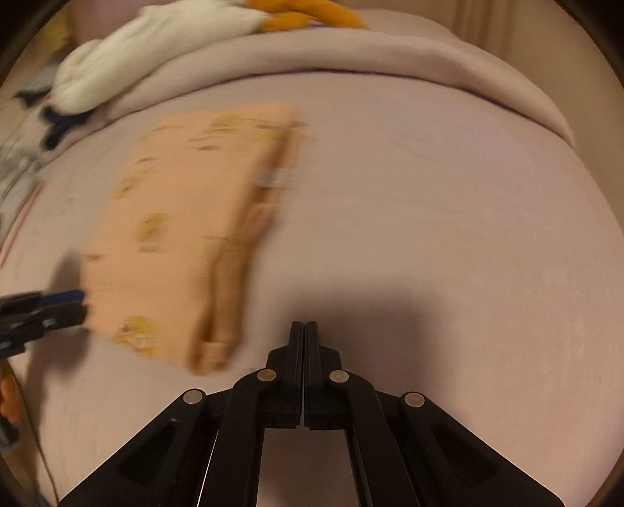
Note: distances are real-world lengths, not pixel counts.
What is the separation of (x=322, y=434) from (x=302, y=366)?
0.042m

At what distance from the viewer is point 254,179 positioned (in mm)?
137

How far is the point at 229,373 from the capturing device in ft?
0.350

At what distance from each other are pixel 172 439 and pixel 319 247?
118mm

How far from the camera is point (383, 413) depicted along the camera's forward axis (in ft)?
0.210

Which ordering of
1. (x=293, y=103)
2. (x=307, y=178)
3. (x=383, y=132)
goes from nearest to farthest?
(x=307, y=178)
(x=383, y=132)
(x=293, y=103)

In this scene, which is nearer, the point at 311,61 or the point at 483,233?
the point at 483,233

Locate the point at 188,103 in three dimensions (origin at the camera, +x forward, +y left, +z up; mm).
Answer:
(279, 195, 261)

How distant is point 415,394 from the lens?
2.60 inches

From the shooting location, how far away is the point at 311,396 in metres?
0.071

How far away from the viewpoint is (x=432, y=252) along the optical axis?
129 mm

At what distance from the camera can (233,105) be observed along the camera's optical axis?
0.791 feet

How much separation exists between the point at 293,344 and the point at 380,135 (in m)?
0.186

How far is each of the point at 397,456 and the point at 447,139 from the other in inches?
9.79

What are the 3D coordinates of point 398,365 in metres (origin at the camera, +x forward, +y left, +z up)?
(0.105, -0.044, -0.050)

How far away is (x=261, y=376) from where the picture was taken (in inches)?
2.97

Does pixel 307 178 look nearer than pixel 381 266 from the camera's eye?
No
